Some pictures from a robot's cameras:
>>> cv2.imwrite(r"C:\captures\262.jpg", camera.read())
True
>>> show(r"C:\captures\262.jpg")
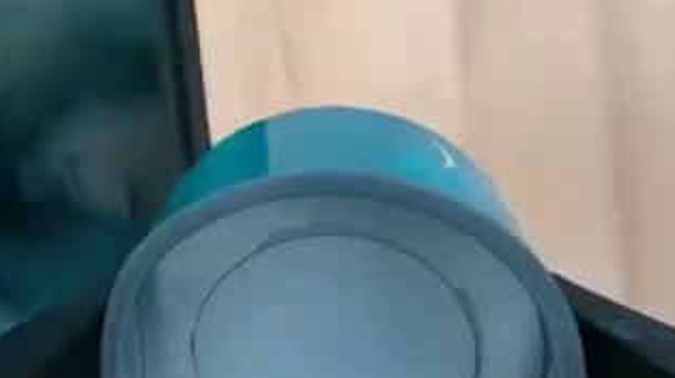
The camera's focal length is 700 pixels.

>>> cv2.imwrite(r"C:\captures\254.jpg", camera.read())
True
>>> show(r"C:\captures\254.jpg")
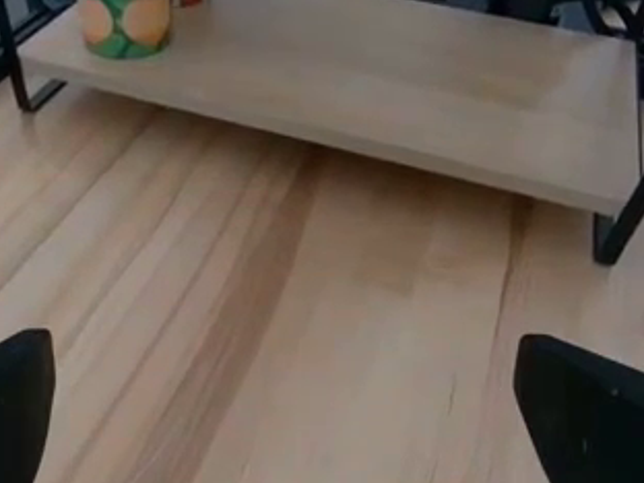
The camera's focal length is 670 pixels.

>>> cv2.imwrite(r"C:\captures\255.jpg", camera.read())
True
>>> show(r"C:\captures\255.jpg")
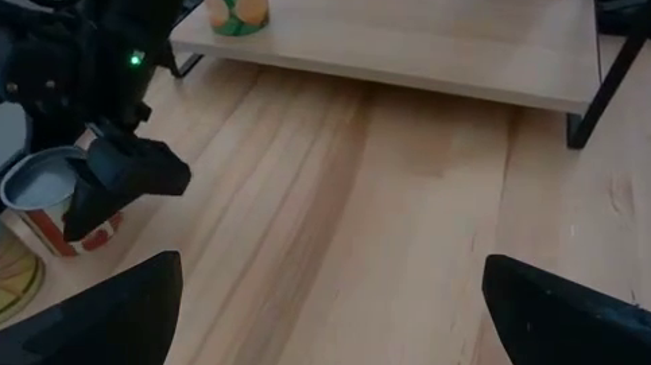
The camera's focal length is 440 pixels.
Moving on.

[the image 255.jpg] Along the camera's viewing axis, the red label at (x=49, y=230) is 29.3 cm out.
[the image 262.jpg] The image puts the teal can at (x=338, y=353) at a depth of 9.4 cm.
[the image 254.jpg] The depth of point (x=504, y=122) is 42.6 cm.
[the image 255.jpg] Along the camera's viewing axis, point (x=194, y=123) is 42.6 cm out.
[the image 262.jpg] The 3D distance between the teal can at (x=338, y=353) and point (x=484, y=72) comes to 16.7 cm.
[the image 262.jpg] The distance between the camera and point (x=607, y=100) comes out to 23.1 cm.
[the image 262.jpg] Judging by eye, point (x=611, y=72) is 23.0 cm from the camera.
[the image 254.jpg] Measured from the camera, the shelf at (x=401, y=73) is 45.9 cm away.
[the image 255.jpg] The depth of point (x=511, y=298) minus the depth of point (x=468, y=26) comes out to -33.8 cm.
